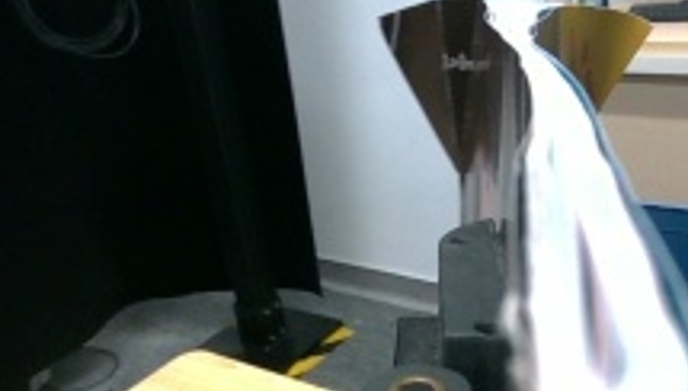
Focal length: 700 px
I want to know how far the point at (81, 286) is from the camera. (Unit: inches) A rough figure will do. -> Approximately 72 inches.
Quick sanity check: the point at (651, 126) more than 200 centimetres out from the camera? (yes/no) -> No.
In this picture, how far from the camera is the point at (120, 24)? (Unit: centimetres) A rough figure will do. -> Approximately 165 centimetres.
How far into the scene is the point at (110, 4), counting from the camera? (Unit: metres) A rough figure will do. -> Approximately 1.65 metres.
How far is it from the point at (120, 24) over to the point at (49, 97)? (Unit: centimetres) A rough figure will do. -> Approximately 22 centimetres.
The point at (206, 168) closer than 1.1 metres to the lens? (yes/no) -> No.
